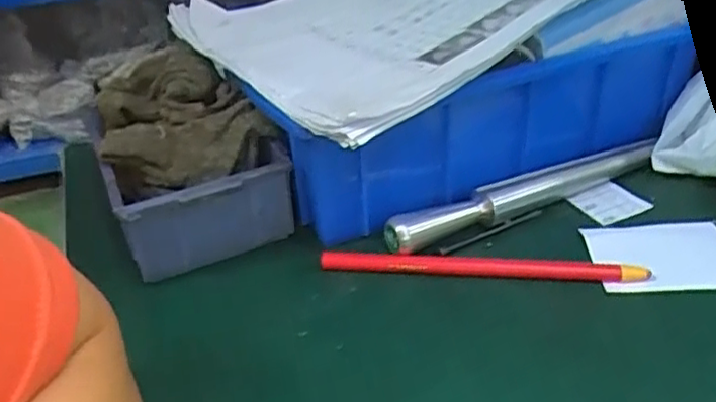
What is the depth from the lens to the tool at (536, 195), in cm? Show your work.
Edges: (384, 240), (652, 151)
True size parallel to the image plane ≈ 16.8 cm
Size in the image = √((652 - 384)² + (240 - 151)²) = 282 px
Focal length ≈ 670 px
Distance from the camera = focal length × true size / size in the image = 670 × 16.8 / 282 = 39.9 cm
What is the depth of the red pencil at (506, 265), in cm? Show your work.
Edges: (319, 261), (652, 273)
True size parallel to the image plane ≈ 17.8 cm
Size in the image = √((652 - 319)² + (273 - 261)²) = 333 px
Distance from the camera = focal length × true size / size in the image = 670 × 17.8 / 333 = 35.8 cm
